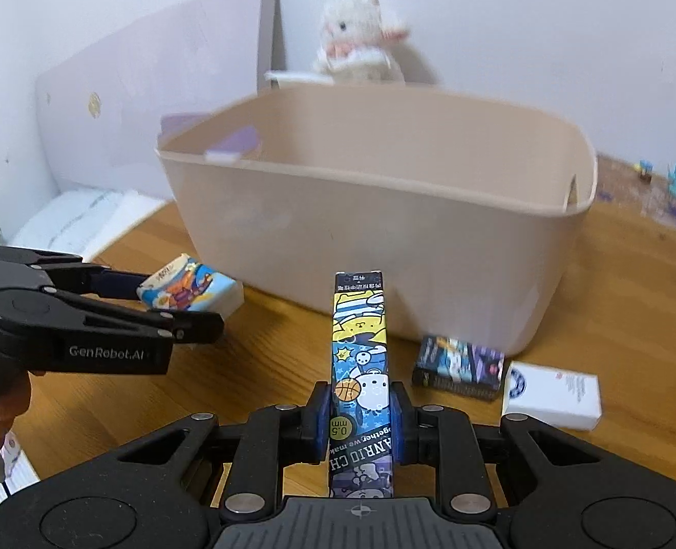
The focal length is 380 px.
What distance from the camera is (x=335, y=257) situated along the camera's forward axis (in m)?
0.211

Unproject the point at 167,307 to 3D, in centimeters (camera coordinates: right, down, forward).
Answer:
(-10.5, 1.9, 21.9)

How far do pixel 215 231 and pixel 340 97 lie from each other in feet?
0.652

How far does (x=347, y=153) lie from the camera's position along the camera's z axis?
0.391 metres

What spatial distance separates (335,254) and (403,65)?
552mm

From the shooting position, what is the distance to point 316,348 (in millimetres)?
249

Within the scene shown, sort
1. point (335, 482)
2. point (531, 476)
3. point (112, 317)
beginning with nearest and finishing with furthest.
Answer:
point (531, 476) < point (335, 482) < point (112, 317)

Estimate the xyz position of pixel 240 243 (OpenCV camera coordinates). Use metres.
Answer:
(-0.065, -0.021, 0.249)

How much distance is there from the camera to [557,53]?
17.79 inches

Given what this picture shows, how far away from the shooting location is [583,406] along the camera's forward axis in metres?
0.175

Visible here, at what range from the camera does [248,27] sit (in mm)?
630

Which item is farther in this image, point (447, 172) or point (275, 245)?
point (447, 172)

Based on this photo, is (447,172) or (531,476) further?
(447,172)

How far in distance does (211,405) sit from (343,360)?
0.123 metres

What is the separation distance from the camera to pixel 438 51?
56.0cm

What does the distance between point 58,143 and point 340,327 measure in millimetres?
1788

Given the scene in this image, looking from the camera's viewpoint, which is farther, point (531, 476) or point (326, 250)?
point (326, 250)

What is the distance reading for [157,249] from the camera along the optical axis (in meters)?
0.367

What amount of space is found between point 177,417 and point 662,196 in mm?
626

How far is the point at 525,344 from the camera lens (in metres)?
0.209

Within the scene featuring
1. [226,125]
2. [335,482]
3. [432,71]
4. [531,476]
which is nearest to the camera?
[531,476]

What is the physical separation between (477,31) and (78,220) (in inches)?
50.33

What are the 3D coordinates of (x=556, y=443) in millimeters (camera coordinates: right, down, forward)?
(50, 38, 71)
